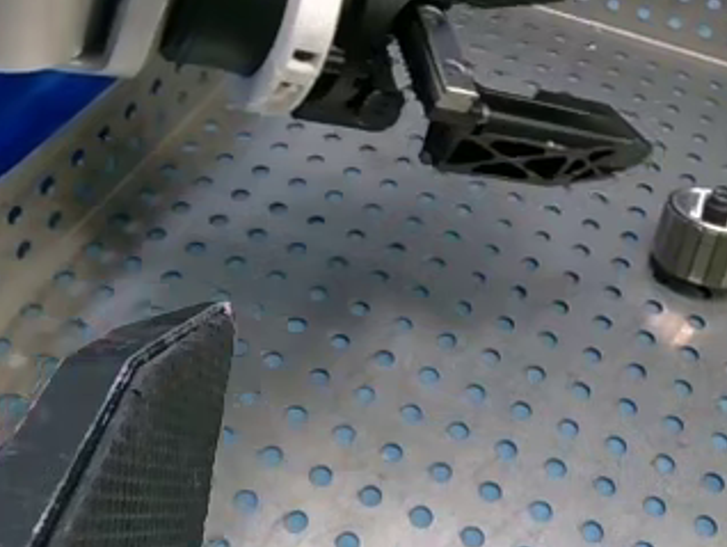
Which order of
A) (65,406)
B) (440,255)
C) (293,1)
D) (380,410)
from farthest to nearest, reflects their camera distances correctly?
(440,255)
(380,410)
(293,1)
(65,406)

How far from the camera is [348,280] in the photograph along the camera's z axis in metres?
0.303

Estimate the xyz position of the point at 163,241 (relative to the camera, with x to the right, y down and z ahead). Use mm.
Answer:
(-67, -11, 308)

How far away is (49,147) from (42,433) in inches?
8.95

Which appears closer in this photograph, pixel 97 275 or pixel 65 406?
pixel 65 406

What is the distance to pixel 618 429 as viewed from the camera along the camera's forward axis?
0.882 ft

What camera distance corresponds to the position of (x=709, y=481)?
0.852ft

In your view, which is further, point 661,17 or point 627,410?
point 661,17

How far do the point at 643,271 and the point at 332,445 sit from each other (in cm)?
13.1

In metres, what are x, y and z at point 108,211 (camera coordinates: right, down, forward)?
(-0.088, -0.021, 0.316)

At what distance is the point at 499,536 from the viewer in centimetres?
24.4

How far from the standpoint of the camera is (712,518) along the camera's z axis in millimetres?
251

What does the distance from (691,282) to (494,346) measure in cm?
8.1

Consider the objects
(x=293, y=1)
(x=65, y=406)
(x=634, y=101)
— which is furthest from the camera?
(x=634, y=101)

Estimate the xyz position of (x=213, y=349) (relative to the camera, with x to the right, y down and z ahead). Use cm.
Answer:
(-1.6, 0.8, 9.6)

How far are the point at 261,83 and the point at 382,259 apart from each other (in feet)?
0.325

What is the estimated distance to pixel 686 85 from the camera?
1.283ft

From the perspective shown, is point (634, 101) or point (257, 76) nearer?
point (257, 76)

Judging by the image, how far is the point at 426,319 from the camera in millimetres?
293

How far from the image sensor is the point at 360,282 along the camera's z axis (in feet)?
0.992

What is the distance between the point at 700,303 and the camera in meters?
0.306

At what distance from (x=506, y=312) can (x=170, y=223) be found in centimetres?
11.9

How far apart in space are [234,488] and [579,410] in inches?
4.13
